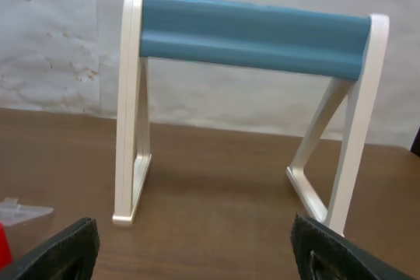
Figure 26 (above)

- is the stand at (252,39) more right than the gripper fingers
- Yes.
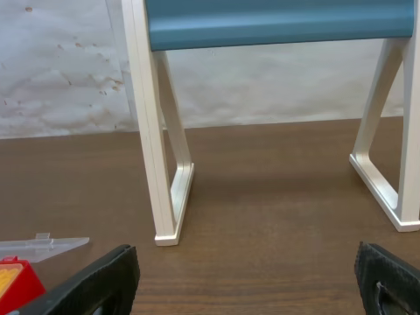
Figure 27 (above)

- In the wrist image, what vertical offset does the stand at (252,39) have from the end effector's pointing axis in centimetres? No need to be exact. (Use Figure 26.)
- Up 4 centimetres.
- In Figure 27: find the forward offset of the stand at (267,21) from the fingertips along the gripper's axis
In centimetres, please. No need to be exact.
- 24 centimetres.
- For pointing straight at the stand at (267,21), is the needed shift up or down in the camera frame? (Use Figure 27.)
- Up.
